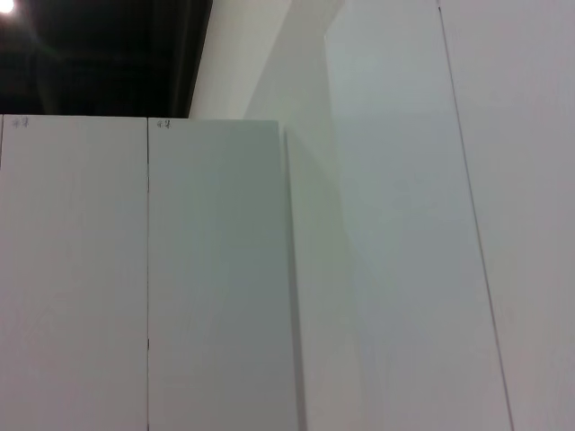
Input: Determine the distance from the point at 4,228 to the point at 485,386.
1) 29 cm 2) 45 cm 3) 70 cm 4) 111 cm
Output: 4)
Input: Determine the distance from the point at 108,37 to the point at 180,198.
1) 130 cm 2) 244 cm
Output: 2)
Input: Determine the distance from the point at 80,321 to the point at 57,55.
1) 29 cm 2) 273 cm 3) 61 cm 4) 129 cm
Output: 2)
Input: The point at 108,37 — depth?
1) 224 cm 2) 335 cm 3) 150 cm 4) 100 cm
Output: 2)
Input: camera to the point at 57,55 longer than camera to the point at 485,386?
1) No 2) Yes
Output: 2)
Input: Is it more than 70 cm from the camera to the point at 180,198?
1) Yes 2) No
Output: 1)
